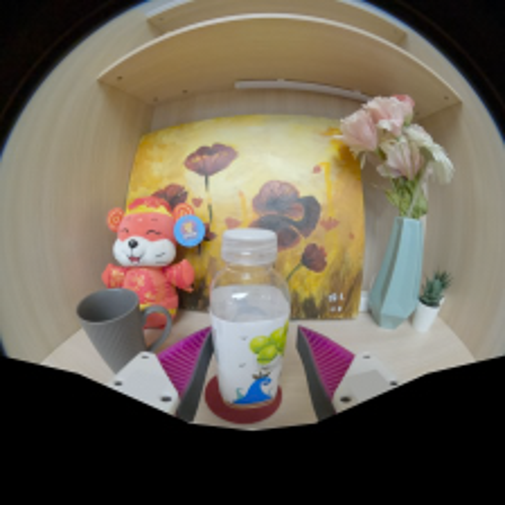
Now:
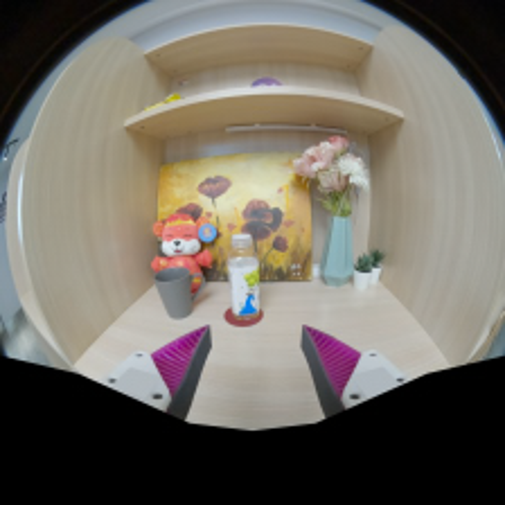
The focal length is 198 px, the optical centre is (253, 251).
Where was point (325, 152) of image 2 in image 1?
[397, 106]
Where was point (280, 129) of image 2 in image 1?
[313, 91]
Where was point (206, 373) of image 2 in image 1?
out of view
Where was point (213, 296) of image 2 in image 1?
hidden
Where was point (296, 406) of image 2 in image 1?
out of view
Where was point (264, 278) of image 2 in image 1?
hidden
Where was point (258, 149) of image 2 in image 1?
[280, 114]
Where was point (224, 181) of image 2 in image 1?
[226, 151]
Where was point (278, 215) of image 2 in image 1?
[313, 208]
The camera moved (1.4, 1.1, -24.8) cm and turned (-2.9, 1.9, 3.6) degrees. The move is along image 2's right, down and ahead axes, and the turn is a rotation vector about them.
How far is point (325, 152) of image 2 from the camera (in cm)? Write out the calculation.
Same point in image 1: (397, 106)
Lens distortion: too large to triangulate
Depth by eye ≈ 39.8 cm
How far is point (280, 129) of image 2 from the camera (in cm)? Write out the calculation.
Same point in image 1: (313, 91)
Lens distortion: too large to triangulate
Depth by eye ≈ 54.9 cm
